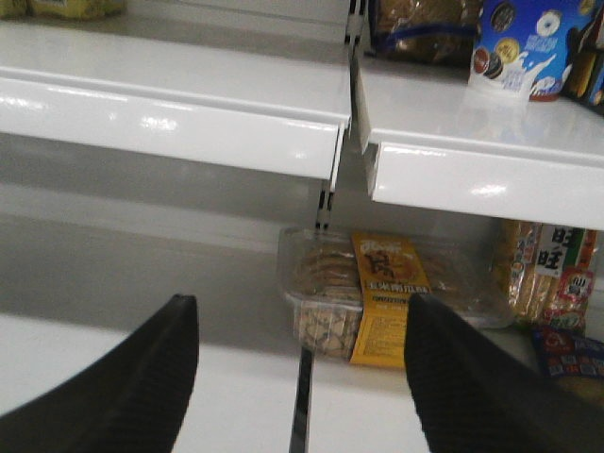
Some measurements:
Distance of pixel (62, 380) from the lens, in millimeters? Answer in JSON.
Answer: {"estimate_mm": 441}
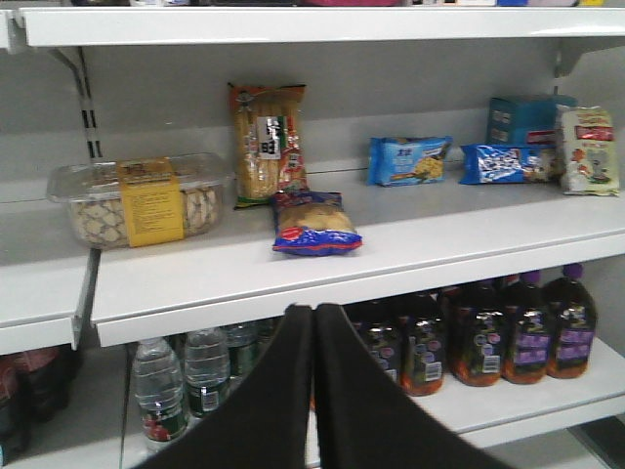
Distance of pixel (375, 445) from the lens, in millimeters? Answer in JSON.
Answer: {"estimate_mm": 62}
